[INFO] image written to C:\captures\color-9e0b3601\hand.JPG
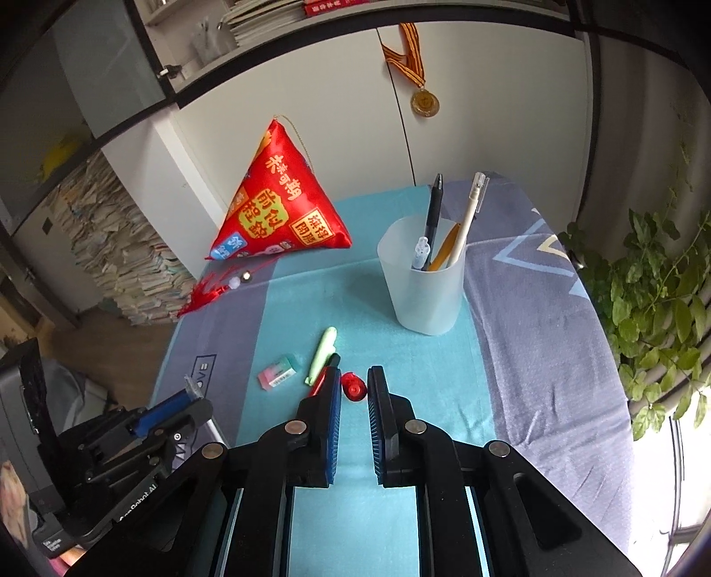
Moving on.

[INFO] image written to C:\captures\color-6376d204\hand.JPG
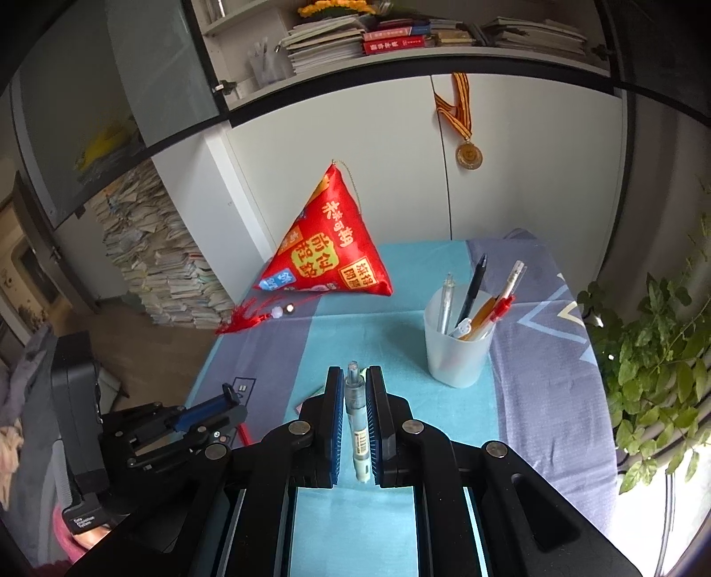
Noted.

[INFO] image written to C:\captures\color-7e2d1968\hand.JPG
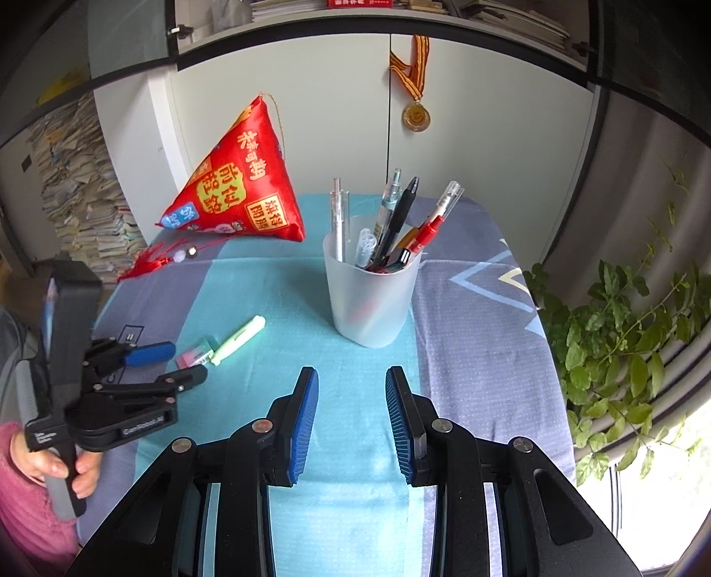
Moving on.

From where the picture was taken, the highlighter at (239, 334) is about 24.7cm away.
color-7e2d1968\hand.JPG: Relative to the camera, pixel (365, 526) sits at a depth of 14.6cm.
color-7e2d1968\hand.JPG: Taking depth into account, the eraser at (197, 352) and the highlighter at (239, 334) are 4.8cm apart.
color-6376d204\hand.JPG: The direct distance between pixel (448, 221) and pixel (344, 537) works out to 69.4cm.
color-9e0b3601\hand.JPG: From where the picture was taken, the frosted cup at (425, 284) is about 20.7cm away.
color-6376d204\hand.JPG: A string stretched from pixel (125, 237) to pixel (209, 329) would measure 68.0cm.
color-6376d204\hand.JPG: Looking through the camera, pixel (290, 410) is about 31.9cm away.
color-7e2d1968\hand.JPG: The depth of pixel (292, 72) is 41.6cm.
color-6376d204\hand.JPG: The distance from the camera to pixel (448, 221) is 66.3cm.
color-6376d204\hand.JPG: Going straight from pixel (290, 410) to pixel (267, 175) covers 60.1cm.
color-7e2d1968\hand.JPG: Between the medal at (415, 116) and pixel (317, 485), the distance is 63.2cm.
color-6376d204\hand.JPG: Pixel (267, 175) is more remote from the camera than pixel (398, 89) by 20.3cm.
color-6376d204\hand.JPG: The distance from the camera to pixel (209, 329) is 133.9cm.
